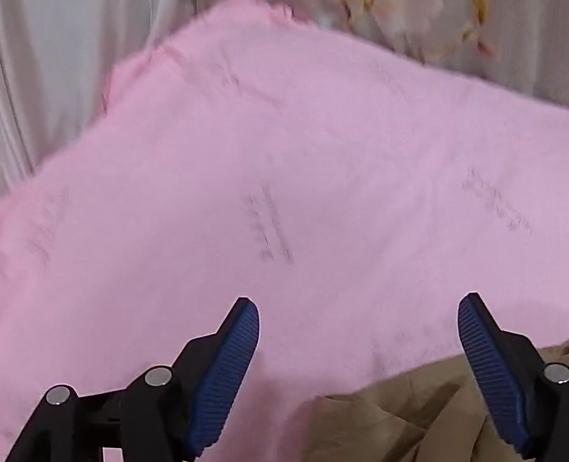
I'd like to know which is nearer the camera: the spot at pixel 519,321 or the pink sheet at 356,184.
The spot at pixel 519,321.
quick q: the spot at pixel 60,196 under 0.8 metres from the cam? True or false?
True.
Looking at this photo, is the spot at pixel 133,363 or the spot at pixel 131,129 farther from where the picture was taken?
The spot at pixel 131,129.
